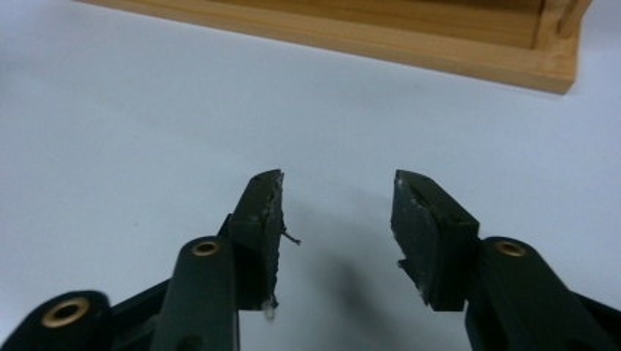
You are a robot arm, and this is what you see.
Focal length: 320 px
How far is the spot at pixel (245, 73) from me, looking through this camera?
A: 110 mm
B: 209 mm
B: 209 mm
For this image, determine the depth of the spot at pixel (84, 160).
A: 350 mm
B: 183 mm
C: 96 mm
D: 50 mm
B: 183 mm
Estimate how far from the lens the spot at pixel (520, 252) is.
A: 7 mm
B: 31 mm
C: 66 mm
D: 14 mm
C: 66 mm
